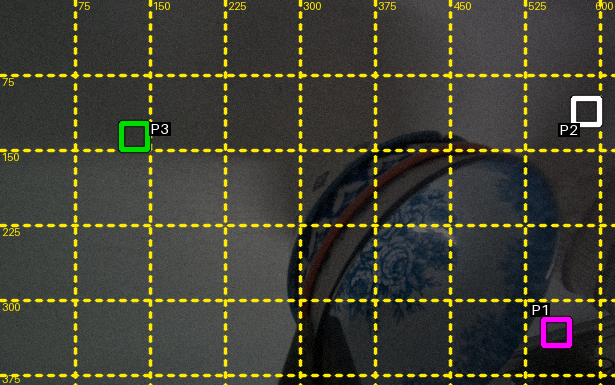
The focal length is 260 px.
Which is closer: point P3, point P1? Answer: Point P3.
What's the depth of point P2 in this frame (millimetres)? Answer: 217 mm.
